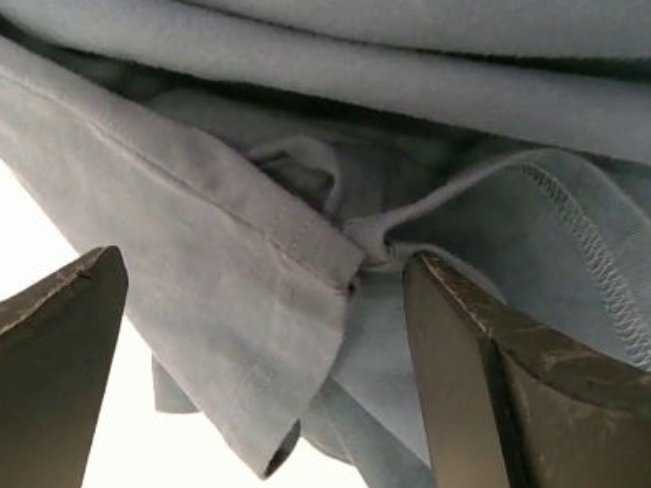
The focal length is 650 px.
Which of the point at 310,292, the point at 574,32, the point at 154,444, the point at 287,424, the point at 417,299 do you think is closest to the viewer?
the point at 574,32

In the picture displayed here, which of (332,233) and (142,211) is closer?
(332,233)

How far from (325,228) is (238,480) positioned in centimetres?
18.7

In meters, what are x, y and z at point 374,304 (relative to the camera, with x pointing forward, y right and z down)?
(0.164, 0.012, 0.015)

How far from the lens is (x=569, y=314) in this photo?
16.3 centimetres

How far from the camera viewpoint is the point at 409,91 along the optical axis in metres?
0.130

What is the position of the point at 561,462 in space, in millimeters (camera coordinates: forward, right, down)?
(68, 23, 22)

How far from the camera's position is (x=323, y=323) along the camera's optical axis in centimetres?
16.6

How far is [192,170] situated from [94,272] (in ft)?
0.117

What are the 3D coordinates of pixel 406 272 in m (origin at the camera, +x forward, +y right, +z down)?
(0.154, 0.019, 0.007)

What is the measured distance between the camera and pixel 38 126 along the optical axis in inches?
6.58

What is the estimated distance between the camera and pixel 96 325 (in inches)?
5.19

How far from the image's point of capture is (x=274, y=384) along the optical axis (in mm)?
190

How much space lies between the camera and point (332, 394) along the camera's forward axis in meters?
0.191

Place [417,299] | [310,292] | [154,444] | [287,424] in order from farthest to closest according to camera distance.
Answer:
[154,444] > [287,424] > [310,292] > [417,299]

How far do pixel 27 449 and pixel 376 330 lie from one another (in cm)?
9.0

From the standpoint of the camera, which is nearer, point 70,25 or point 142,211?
point 70,25

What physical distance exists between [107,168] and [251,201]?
4.6cm

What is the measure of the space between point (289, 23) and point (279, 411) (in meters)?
0.113

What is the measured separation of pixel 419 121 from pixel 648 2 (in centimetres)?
6.4

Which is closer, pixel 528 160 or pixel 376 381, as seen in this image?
pixel 528 160

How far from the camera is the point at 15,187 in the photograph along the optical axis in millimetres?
257

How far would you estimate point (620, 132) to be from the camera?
0.409ft
